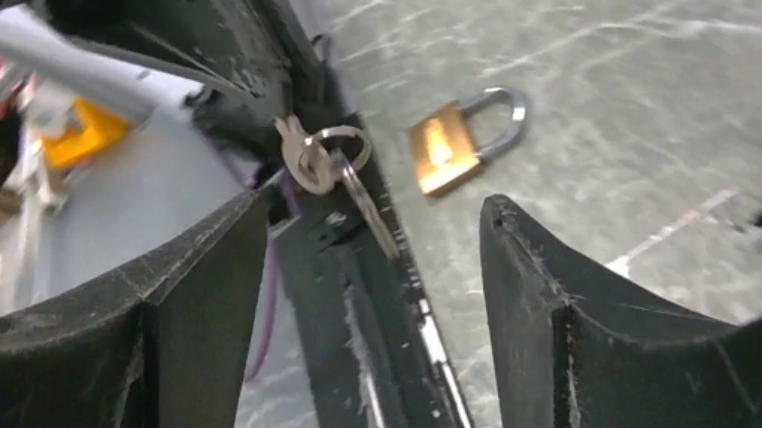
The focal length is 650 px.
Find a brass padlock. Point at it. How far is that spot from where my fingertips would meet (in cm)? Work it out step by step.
Where the fingertips would meet: pixel (374, 206), depth ≈ 14.9 cm
Brass padlock: pixel (451, 157), depth ≈ 50.5 cm
Forward = object depth - fingertip depth = 50.5 - 14.9 = 35.6 cm
Right of the fingertips ≈ 4.6 cm
Down from the fingertips ≈ 0.6 cm
Total distance = √(forward² + right² + down²) = √(35.6² + 4.6² + 0.6²) = 35.9 cm
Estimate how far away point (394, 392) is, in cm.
46.0
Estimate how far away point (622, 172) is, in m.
0.43
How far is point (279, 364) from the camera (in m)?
0.53
